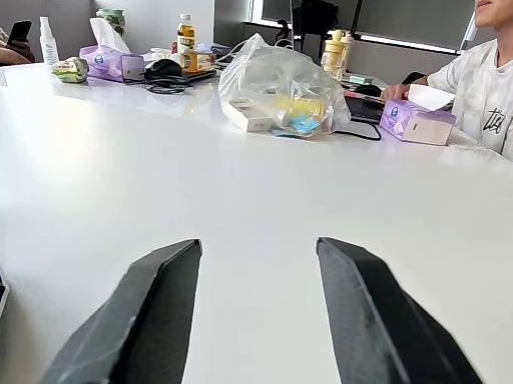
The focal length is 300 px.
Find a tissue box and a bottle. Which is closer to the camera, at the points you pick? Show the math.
Tissue box: at (408, 120), depth: about 63.7 cm
Bottle: at (185, 29), depth: about 100.9 cm
Compare the depths: 63.7 < 100.9
Closer: tissue box
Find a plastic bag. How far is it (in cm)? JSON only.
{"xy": [277, 77], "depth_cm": 56.9}
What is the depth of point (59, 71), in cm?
67.7
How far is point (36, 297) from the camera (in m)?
0.182
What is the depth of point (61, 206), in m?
0.267
